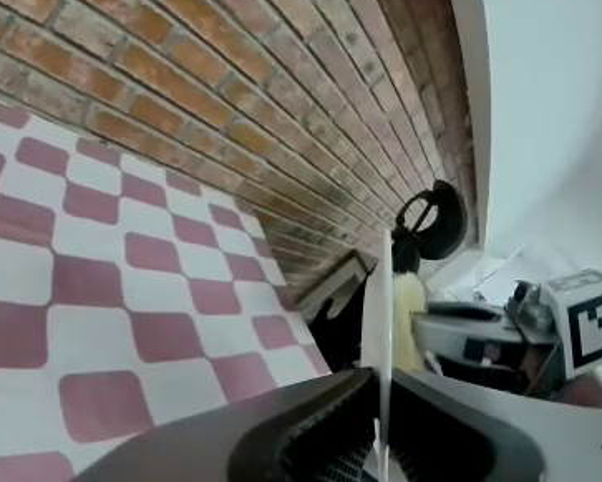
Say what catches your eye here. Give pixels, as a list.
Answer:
- pink-and-white checkered cloth (30, 300)
- plate (382, 317)

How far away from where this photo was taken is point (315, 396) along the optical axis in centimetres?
8.4

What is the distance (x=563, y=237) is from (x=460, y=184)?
1.98 metres

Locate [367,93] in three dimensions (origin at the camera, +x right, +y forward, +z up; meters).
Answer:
(0.143, 0.545, 0.362)

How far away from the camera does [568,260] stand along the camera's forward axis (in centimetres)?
170.5

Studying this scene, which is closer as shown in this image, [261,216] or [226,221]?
[226,221]

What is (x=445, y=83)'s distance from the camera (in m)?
0.57

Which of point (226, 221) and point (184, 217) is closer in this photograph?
point (184, 217)

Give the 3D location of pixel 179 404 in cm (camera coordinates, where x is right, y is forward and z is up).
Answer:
(-14.1, 24.7, -17.3)

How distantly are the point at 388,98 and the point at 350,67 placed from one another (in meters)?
0.15

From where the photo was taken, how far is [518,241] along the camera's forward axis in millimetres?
2051

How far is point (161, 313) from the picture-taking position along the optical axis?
1.032 ft

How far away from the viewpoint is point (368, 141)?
0.67m

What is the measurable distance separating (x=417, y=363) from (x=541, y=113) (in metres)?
1.08

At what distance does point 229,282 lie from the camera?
0.44 m

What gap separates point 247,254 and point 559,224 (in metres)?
3.02

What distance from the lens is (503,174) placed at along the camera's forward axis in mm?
881

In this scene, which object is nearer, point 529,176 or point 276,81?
point 276,81
